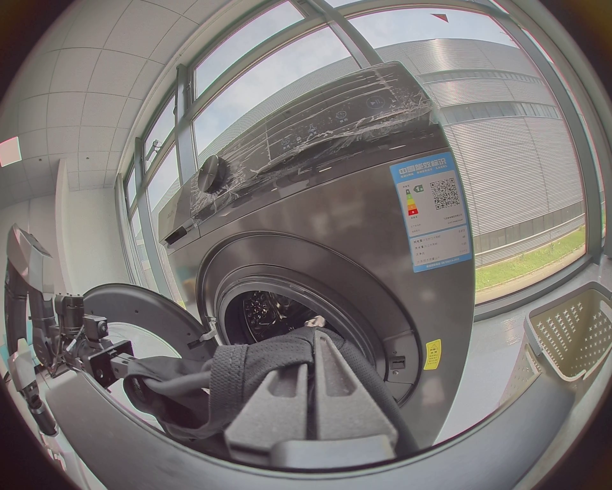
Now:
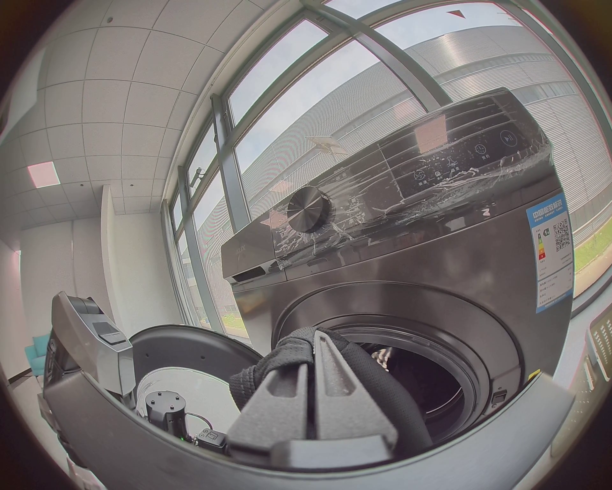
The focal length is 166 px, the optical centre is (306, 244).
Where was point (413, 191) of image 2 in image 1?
[278, 154]
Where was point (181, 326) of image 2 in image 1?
[118, 284]
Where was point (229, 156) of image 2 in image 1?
[187, 130]
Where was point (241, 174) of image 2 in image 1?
[199, 149]
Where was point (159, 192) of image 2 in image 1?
[115, 166]
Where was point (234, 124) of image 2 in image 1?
[196, 97]
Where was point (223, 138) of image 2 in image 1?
[182, 110]
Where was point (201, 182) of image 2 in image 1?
[156, 155]
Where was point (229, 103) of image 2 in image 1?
[195, 74]
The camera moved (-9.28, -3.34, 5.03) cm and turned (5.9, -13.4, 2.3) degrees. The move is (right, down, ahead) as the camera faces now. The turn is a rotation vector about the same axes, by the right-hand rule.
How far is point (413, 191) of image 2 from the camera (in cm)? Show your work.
Match in image 1: (278, 154)
Lens distortion: too large to triangulate
Estimated depth ≈ 13.4 cm
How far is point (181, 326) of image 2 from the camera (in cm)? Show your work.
Match in image 1: (118, 284)
Lens distortion: too large to triangulate
Estimated depth ≈ 26.3 cm
